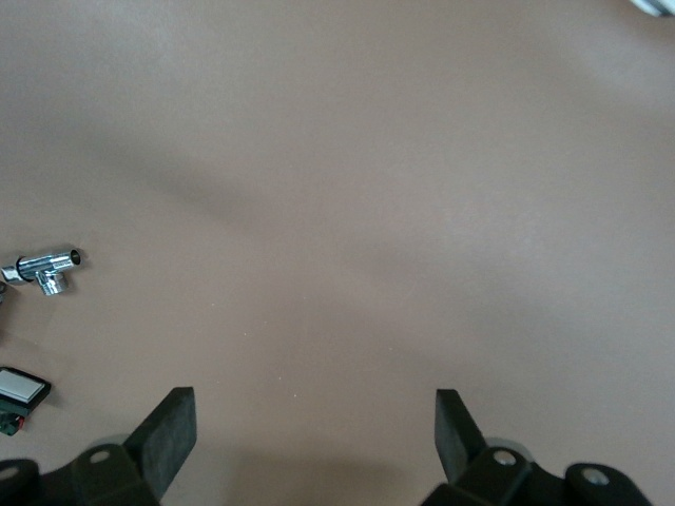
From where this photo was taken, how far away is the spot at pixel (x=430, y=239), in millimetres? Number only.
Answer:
393
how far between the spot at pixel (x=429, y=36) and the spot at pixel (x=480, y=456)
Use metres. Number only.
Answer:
0.344
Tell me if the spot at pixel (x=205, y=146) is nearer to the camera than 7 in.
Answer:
no
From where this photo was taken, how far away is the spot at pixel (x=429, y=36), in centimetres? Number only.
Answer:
34.8
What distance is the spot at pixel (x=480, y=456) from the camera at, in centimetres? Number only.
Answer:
10.9
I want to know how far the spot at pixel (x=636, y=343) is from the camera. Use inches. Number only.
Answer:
17.2
